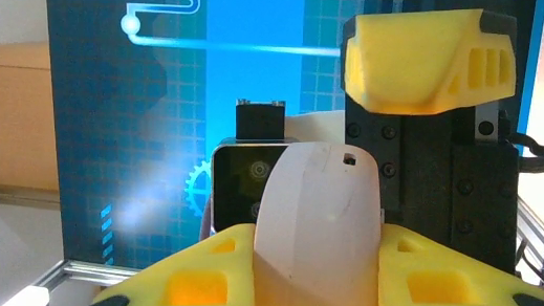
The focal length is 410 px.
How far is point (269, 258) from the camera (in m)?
0.07
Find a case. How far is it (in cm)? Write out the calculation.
Location: (316, 239)
Opposite edges: (254, 243), (379, 243)
Span in pixels = 379 - 254 = 125 px
Physical span ≈ 2.4 cm
Distance = focal length × physical span / span in pixels = 410 × 2.4 / 125 = 7.9 cm
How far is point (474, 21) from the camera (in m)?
0.11
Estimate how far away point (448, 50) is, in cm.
10.2
